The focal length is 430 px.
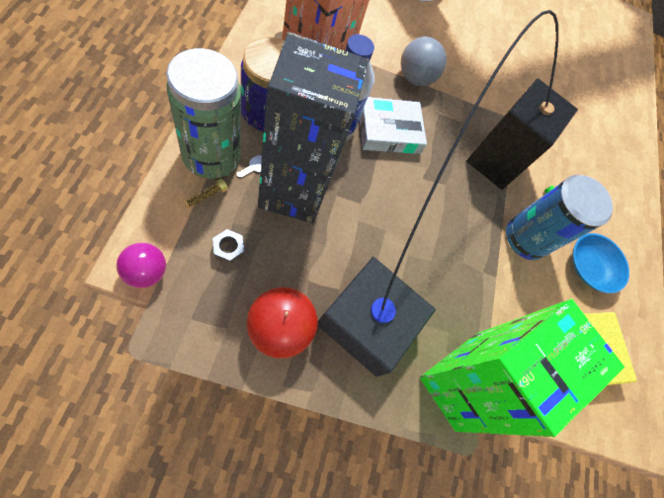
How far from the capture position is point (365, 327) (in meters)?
0.44

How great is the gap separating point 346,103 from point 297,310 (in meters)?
0.20

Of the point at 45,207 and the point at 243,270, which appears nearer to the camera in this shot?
the point at 243,270

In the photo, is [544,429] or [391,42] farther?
[391,42]

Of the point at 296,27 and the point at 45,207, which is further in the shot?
the point at 45,207

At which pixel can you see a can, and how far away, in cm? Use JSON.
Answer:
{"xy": [559, 217], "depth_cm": 48.6}

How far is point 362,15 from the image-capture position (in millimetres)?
536

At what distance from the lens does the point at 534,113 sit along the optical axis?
1.706 ft

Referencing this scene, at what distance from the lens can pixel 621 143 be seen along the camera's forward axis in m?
0.70

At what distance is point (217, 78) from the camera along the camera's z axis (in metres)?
0.41

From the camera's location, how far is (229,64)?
0.42 m

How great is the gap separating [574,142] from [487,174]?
192mm

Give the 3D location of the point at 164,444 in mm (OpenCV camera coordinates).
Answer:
(-445, 518, 1160)

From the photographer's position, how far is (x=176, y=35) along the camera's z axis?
1.65 m

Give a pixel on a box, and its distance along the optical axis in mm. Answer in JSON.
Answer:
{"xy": [306, 124], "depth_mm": 364}

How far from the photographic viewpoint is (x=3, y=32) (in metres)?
1.51

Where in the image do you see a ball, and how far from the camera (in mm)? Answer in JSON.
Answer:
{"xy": [423, 61], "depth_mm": 597}

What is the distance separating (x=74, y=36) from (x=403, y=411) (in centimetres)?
175.4

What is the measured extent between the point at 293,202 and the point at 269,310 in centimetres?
13.7

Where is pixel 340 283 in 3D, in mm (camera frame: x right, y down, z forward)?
(10, 41, 513)
